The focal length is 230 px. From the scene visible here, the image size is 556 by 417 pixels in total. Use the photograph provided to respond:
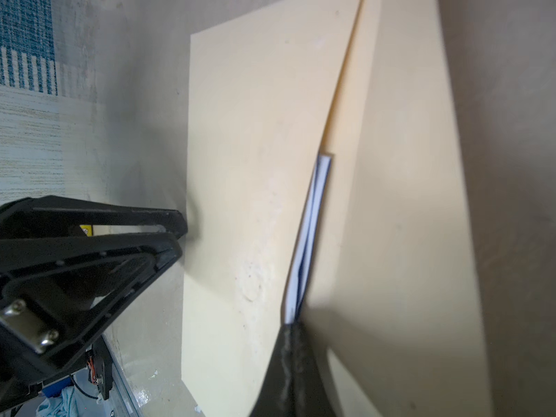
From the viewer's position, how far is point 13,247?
10.4cm

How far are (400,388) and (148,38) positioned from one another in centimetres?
23.7

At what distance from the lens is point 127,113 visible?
221mm

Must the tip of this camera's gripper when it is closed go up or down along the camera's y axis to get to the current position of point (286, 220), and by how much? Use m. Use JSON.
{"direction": "up", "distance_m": 0.045}

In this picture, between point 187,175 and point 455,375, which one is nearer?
point 455,375

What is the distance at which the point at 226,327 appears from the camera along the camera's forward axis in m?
0.14

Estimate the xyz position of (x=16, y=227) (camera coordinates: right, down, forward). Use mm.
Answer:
(-137, 9, 132)

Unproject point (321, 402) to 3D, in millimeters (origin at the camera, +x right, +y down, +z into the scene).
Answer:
(11, 46, 59)

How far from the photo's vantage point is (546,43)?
4.4 cm

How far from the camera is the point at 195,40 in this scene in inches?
5.19

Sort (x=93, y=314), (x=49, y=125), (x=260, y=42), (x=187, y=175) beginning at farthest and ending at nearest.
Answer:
(x=49, y=125), (x=187, y=175), (x=93, y=314), (x=260, y=42)

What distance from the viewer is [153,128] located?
0.600 ft

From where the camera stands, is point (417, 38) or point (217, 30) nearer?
point (417, 38)

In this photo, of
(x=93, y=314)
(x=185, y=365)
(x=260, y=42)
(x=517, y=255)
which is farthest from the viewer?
(x=185, y=365)

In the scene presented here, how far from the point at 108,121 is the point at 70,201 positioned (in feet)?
0.53

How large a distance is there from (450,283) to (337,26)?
0.08 metres

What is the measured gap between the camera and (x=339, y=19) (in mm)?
73

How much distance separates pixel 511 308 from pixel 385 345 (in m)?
0.04

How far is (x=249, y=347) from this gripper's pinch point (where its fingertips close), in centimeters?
3.8

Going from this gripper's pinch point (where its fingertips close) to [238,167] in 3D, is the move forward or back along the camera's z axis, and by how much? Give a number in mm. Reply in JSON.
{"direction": "forward", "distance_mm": 20}

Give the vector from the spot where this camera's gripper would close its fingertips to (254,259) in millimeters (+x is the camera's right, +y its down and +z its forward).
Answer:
(-16, -27, 18)

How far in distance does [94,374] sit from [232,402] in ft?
1.30

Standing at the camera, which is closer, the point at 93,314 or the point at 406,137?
the point at 406,137

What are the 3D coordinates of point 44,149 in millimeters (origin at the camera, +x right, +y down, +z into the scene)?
(-536, -129, 575)

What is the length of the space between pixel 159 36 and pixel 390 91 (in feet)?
0.55

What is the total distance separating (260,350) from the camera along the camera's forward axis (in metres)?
0.12

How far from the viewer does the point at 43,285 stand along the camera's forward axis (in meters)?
0.12
